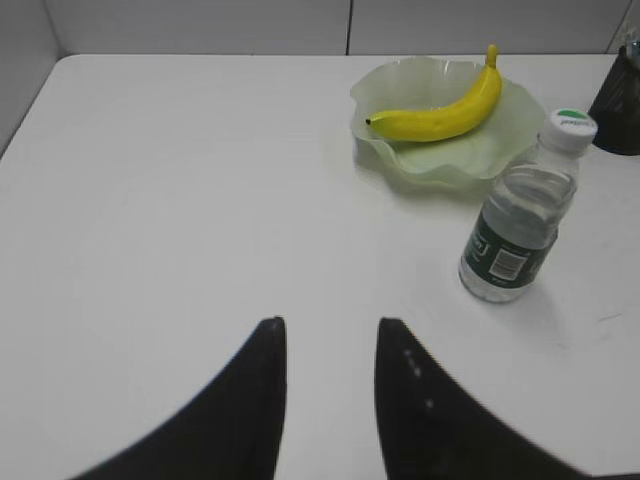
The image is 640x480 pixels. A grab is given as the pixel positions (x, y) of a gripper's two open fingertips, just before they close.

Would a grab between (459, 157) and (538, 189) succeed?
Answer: No

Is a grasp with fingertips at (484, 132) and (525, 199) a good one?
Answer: No

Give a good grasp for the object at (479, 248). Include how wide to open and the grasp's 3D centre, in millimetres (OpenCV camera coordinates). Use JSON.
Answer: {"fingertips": [[511, 150], [591, 179]], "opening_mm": 54, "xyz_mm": [157, -39, 337]}

